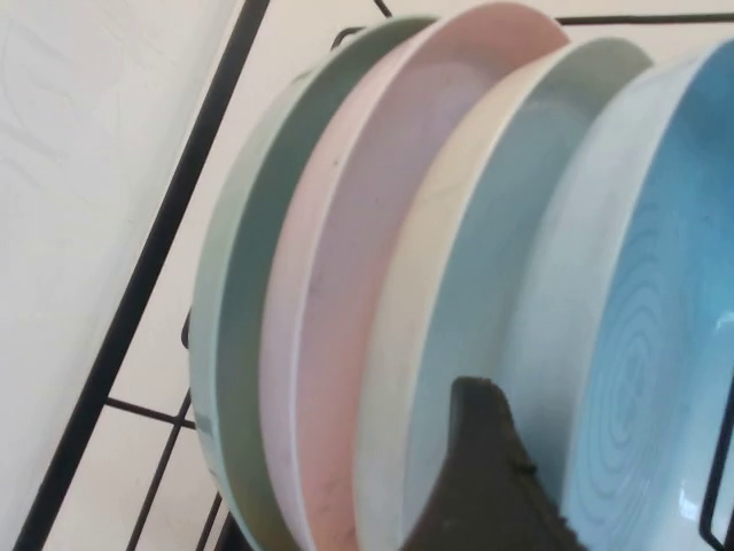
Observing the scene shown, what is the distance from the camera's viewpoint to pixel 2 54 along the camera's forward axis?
422mm

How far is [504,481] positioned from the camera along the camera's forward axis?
81 millimetres
